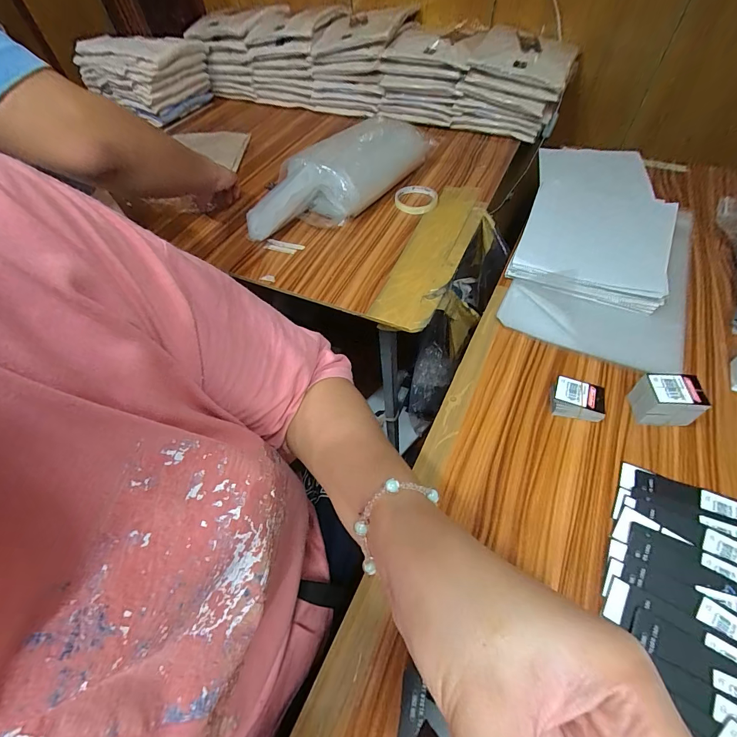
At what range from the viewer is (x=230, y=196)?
0.755 metres

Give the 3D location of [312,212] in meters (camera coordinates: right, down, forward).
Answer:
(-0.110, -0.310, 0.707)

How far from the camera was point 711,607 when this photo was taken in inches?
11.90

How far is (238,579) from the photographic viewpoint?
228mm

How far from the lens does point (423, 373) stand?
700 mm

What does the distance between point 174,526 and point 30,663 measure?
6.6 centimetres

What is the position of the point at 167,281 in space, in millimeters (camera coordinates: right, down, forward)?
(-114, -49, 202)

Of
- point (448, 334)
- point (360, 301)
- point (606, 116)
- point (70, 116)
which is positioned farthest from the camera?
point (606, 116)

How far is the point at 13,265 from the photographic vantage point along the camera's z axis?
0.140m

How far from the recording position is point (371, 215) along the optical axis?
70.1 cm

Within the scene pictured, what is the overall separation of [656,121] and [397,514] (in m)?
1.347

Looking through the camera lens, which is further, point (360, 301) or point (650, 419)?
point (360, 301)

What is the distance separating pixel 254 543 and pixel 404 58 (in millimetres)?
1071

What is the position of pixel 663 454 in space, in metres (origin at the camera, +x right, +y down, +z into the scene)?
(0.323, 0.094, 0.390)

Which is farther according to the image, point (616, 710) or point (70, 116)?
point (70, 116)

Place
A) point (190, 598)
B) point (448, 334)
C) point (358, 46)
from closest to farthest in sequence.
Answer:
point (190, 598) → point (448, 334) → point (358, 46)

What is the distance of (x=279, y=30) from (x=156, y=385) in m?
1.138

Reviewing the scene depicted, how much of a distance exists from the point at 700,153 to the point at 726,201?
57.0 centimetres

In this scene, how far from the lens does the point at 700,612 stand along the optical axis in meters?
0.301

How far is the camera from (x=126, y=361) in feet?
0.558

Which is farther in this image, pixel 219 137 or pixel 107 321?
pixel 219 137

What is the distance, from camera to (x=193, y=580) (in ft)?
0.625

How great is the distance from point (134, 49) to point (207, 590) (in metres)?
1.287
